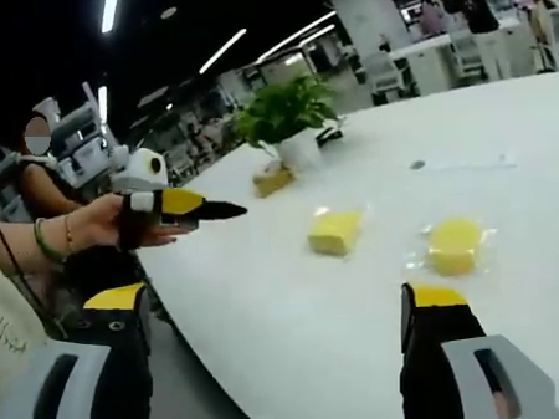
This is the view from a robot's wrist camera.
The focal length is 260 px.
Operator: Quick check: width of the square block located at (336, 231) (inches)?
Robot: 3.7
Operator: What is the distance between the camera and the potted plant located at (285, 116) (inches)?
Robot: 32.5
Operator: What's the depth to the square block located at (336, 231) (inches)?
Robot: 17.7
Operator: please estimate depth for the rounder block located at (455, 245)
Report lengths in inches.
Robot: 10.8
